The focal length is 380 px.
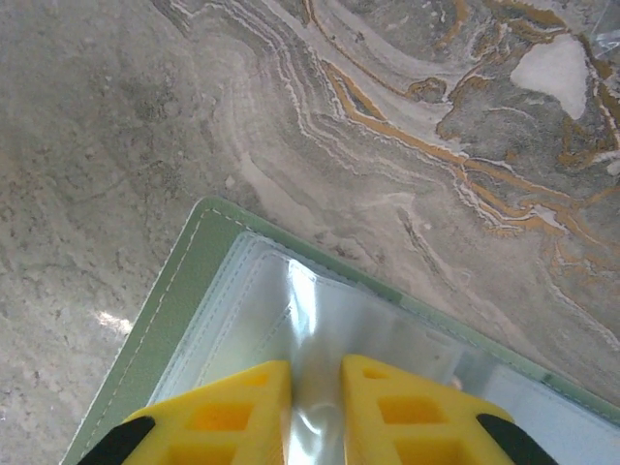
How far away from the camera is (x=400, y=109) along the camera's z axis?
98mm

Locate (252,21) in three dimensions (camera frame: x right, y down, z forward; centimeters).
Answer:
(-1.5, -5.4, 9.7)

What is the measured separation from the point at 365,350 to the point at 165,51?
9.2cm

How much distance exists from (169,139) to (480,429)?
0.307 feet

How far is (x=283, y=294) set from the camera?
96mm

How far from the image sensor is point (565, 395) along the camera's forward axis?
104 mm

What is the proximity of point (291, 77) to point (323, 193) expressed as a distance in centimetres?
3.1

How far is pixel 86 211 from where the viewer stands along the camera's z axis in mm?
100

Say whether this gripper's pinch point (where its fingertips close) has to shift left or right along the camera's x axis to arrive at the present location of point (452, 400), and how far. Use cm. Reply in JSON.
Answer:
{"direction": "right", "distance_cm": 2.5}

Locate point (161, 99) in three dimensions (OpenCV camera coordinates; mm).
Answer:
(-39, -35, 98)

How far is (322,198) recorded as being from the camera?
100 mm

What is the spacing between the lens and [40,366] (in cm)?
10.3

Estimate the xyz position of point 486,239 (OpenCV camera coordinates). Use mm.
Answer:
(47, 2, 101)

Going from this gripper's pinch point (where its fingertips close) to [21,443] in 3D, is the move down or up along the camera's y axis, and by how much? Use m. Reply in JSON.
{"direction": "down", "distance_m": 0.023}

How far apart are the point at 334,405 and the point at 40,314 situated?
3.24 inches

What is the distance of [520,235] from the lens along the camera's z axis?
0.330 ft

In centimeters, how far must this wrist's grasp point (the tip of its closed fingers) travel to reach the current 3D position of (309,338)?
0.9

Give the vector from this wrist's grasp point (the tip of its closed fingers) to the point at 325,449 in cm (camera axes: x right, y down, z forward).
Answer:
(0.3, 1.9, 0.1)

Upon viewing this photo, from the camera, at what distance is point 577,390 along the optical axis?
0.104 meters

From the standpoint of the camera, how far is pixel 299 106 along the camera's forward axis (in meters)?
0.098

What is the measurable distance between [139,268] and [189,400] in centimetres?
4.4
